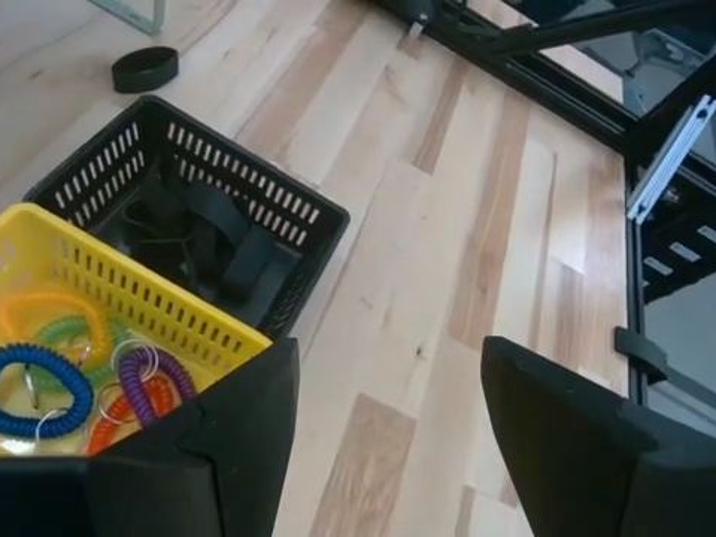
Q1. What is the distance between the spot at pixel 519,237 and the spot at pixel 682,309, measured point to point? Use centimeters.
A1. 175.8

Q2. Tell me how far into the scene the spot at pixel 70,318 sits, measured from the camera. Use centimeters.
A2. 26.8

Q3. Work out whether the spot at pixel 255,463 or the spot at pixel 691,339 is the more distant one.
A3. spot at pixel 691,339

